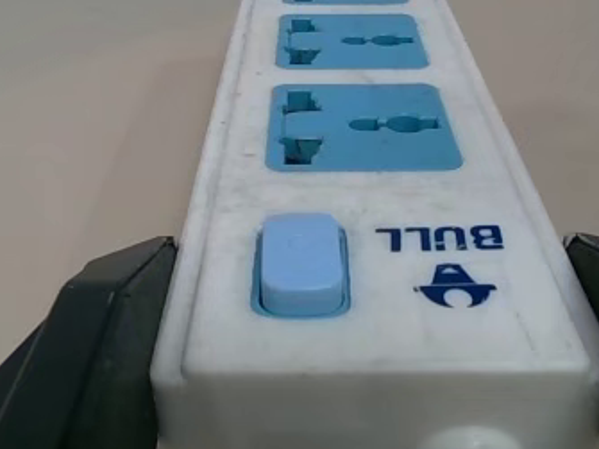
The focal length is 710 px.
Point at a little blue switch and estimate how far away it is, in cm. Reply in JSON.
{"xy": [299, 271], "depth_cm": 9.1}
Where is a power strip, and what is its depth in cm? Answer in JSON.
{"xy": [379, 324], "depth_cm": 8.8}
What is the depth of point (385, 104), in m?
0.14
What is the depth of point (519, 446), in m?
0.09
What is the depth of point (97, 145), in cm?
19.7
